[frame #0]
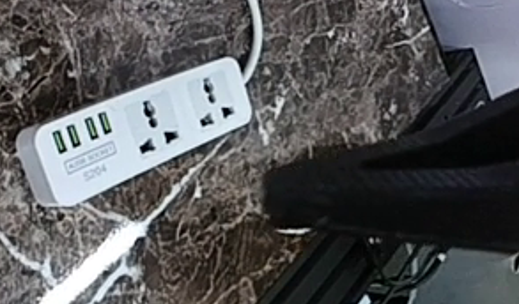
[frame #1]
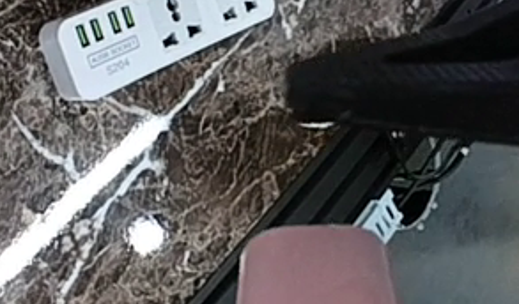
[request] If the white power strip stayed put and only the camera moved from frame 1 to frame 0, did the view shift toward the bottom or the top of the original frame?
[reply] the top
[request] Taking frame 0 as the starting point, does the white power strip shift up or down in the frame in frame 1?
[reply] up
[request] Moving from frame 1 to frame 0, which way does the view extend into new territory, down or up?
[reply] up
